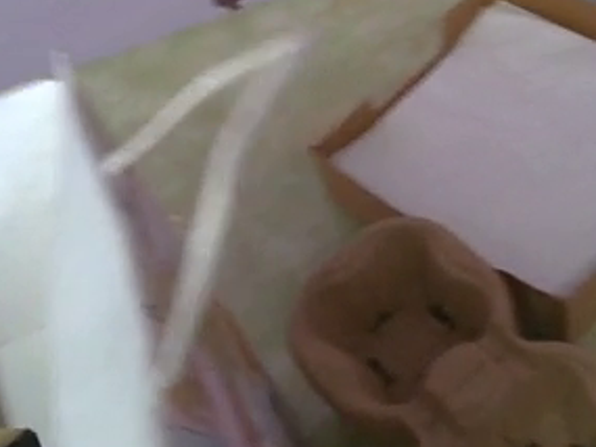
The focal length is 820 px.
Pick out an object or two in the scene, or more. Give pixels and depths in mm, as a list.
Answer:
- carrier [494,422]: 384 mm

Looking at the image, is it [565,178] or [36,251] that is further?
[565,178]

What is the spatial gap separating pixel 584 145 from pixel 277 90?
25.5cm

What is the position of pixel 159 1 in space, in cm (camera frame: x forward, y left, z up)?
(71.7, 12.0, 19.6)

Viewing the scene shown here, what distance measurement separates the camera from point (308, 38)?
2.252ft

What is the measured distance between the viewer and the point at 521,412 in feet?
1.289

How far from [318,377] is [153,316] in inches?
7.84

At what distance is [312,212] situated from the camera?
577mm

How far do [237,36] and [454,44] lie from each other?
0.213 meters

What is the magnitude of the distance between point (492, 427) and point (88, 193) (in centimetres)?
22.6

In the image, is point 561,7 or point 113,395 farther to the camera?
point 561,7

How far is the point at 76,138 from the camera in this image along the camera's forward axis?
0.272 metres

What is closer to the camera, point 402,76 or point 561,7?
point 561,7

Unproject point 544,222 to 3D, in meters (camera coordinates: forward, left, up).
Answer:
(0.477, -0.148, 0.000)

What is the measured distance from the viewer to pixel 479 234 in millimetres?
484

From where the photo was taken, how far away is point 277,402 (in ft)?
1.487

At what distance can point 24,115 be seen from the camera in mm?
298

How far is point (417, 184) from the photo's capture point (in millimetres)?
522
